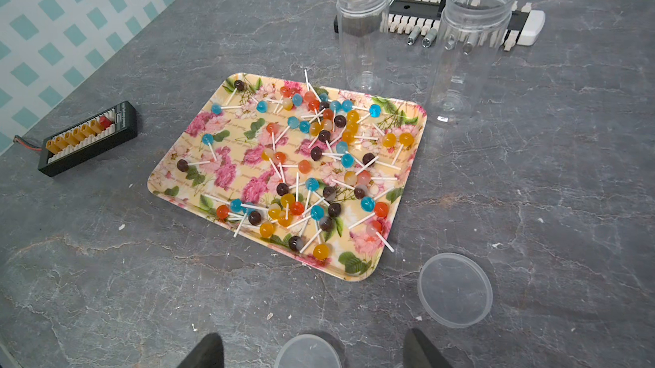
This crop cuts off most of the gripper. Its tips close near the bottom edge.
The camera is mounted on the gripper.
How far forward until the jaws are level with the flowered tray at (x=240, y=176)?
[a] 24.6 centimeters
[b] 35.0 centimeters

a

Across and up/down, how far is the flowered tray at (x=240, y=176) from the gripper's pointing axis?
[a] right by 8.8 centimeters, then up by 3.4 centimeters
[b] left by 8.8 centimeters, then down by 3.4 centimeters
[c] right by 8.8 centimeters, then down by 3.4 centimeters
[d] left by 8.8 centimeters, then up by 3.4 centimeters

b

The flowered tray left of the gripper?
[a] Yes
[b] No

a

